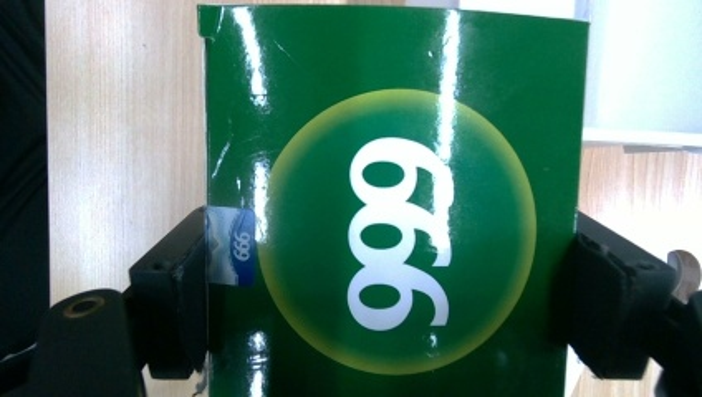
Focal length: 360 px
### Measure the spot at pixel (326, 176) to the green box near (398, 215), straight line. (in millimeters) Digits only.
16

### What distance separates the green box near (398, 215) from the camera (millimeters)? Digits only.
73

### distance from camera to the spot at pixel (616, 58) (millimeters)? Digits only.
283

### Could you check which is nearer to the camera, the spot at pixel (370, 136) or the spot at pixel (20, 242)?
spot at pixel (370, 136)

